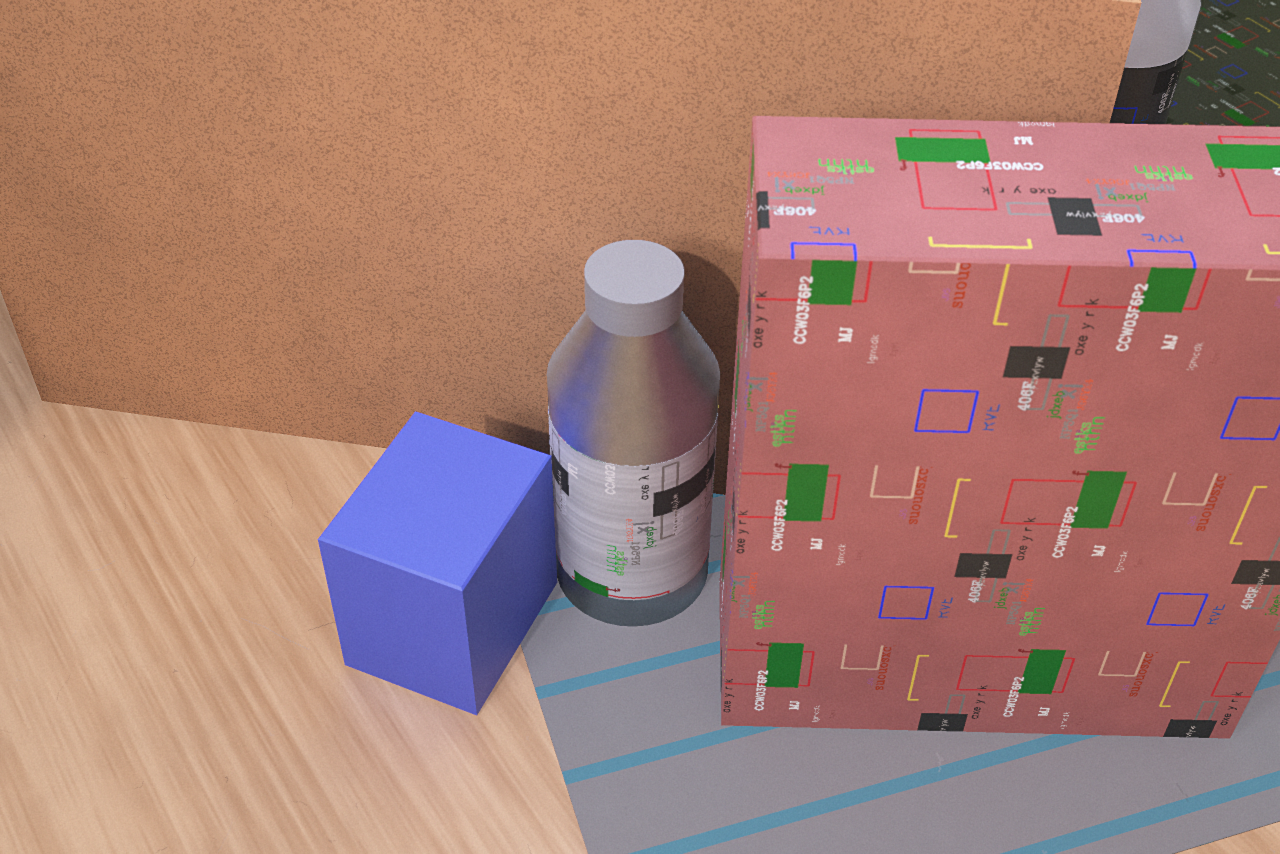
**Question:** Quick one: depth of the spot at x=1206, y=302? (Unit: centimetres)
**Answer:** 37.9 cm

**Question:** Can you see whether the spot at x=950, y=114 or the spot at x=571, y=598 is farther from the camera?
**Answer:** the spot at x=571, y=598

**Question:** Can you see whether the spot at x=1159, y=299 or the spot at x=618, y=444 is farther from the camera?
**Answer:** the spot at x=618, y=444

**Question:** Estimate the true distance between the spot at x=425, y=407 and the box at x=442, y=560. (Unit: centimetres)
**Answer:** 11.9 cm

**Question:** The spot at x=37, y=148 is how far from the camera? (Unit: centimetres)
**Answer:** 52.7 cm

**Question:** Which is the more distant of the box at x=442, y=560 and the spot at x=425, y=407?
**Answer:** the spot at x=425, y=407

